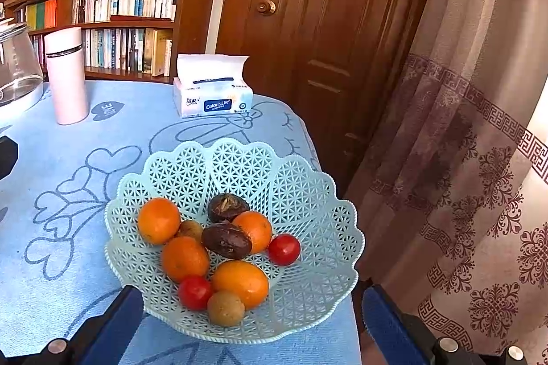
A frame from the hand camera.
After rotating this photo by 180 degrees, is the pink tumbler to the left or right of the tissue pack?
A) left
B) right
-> B
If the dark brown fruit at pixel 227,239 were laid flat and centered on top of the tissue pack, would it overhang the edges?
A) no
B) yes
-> A
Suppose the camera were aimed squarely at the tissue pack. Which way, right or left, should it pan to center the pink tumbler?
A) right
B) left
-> B
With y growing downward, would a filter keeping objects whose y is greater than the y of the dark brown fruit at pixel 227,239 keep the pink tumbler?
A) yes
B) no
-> B
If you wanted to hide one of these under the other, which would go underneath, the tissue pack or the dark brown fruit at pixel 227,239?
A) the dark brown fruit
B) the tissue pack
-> A
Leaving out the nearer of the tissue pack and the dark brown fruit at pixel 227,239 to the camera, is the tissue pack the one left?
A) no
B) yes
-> B
